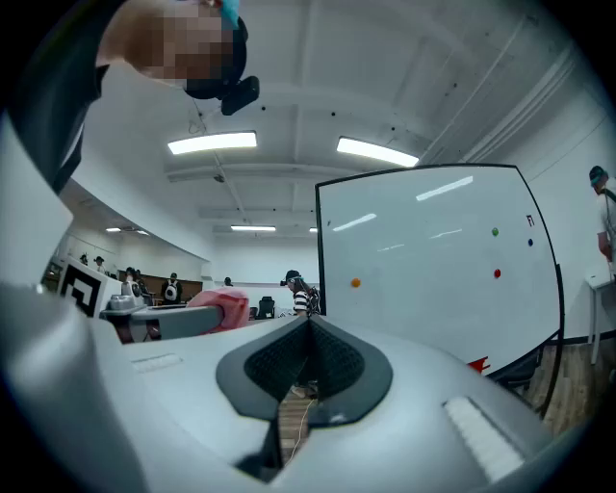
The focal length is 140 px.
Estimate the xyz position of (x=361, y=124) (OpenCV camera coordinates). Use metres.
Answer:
(0.829, -1.866, 1.809)

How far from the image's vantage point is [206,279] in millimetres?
4500

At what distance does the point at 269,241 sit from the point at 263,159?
307.3 centimetres

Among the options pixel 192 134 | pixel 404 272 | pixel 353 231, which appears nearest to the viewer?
pixel 404 272

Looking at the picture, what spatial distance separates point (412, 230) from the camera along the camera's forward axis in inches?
17.60

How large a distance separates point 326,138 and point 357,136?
51.1cm

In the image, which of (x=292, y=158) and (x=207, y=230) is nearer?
(x=292, y=158)

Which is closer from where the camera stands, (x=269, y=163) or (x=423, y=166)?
(x=423, y=166)

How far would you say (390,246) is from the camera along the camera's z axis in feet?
1.519

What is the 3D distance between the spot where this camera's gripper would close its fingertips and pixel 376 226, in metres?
0.484

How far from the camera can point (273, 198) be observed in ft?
11.523

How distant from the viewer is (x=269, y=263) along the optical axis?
4880mm

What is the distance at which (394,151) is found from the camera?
1480 millimetres

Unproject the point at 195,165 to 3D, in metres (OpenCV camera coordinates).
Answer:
(-2.287, -1.627, 2.319)

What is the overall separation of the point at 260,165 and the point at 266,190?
78.6cm

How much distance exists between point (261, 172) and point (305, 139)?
1.095 metres

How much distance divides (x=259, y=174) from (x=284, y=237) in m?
2.729

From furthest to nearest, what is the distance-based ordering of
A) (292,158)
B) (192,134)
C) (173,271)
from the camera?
(173,271) > (292,158) > (192,134)

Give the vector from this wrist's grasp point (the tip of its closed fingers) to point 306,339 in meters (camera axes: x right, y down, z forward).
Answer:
(0.006, 0.018, -0.009)

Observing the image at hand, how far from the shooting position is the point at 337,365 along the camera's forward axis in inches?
2.78

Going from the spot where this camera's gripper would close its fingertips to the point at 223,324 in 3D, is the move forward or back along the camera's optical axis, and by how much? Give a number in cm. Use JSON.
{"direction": "forward", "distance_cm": 4.3}

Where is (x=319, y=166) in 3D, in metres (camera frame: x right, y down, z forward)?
(0.208, -1.478, 2.537)

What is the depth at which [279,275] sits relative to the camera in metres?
4.784

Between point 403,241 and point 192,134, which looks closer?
point 403,241

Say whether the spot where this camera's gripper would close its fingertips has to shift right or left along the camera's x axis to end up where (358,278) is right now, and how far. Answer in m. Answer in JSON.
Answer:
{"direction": "right", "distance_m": 0.179}

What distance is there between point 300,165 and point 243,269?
3.872 m

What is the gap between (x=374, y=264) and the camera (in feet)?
1.530
